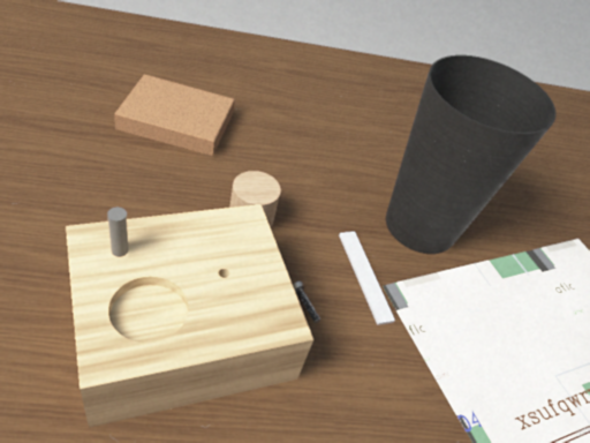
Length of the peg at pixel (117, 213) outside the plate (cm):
3.3 cm
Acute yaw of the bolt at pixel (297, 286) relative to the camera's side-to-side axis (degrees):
62 deg
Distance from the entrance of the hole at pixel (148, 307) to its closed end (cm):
0.9 cm
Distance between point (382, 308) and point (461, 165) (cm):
11.6 cm
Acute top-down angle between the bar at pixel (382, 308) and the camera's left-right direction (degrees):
74 deg
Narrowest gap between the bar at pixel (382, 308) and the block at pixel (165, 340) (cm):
7.1 cm
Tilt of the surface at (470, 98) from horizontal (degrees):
84 deg
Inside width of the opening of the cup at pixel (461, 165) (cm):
8.7 cm
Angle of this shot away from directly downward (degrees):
44 deg
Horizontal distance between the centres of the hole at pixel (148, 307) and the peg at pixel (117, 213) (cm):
4.5 cm
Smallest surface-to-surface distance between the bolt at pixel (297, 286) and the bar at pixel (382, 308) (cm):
4.3 cm
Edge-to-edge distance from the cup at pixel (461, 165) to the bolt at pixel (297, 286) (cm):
10.0 cm
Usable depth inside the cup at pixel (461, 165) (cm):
13.1 cm
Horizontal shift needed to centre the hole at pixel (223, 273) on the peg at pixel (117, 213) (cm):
6.5 cm
